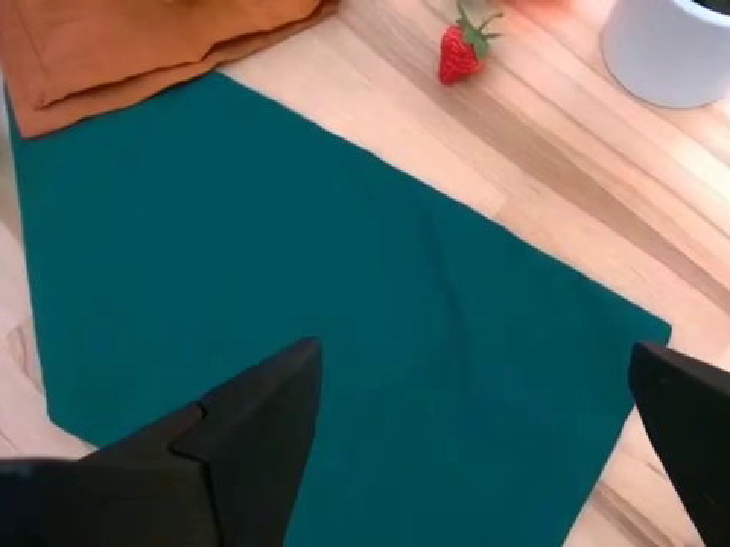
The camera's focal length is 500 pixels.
In the wrist-mounted camera's picture, how far above or below the tool's aim does the strawberry at [464, 46] appear?
Options: up by 8 centimetres | down by 8 centimetres
up by 8 centimetres

Looking down the gripper's axis, how far ahead of the tips is the strawberry at [464, 46]?
Options: 113 centimetres | 67 centimetres | 24 centimetres | 40 centimetres
24 centimetres

Quick one: is the green cloth at [231, 236] leftward of the tool tip?
Options: Yes | No
Yes

The green cloth at [231, 236]: still ahead of the fingertips after they advance 30 centimetres in the direction they face?
Options: No | Yes
No

